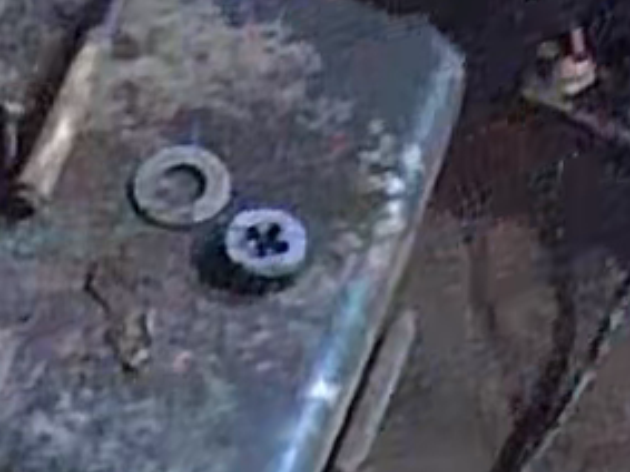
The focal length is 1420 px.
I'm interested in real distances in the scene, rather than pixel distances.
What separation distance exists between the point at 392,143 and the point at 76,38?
0.155 metres

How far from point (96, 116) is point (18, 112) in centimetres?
3.6

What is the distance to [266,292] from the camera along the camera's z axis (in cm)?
60.7

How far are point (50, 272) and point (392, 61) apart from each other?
19.4 cm

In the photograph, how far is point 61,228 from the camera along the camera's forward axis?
0.617 m

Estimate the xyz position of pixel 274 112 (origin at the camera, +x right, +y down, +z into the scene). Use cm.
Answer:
(-1.9, -5.7, 67.0)

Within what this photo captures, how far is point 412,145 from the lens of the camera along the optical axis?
25.71 inches

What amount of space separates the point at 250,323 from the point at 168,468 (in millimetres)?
77

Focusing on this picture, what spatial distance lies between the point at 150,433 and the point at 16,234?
11.2 cm

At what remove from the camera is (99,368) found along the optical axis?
1.900 feet

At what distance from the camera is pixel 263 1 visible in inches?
27.71

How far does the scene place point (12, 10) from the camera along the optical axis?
2.224ft

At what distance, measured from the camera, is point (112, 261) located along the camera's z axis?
2.012 ft

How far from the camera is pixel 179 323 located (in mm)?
594

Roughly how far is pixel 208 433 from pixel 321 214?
124 millimetres

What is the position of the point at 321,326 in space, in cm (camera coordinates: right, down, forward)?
(0.3, 3.8, 60.5)

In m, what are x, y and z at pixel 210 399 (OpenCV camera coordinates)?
(-0.043, 0.067, 0.577)

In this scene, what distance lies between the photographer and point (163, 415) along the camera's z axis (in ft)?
1.868
